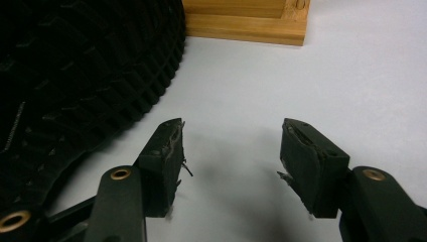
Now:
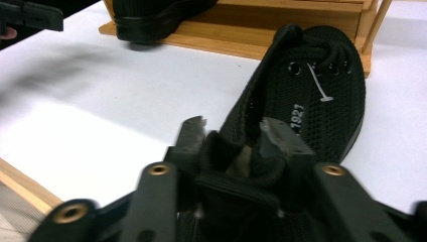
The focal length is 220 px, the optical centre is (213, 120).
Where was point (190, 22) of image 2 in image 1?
out of view
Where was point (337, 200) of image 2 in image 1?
on the gripper
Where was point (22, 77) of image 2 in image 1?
out of view
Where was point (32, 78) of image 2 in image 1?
out of view
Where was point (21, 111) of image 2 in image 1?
out of view
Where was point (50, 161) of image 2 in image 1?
out of view
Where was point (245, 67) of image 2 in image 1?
hidden
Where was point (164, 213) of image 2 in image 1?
on the gripper
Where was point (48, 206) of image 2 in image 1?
out of view
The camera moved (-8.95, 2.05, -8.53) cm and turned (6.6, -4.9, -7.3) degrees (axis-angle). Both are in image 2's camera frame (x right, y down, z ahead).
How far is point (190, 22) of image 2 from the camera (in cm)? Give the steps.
In image 1: out of view, so can't triangulate
Depth by eye ≈ 40.7 cm
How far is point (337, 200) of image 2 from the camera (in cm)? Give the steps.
In image 1: it moves with the camera, so can't triangulate
Depth by eye ≈ 5.7 cm
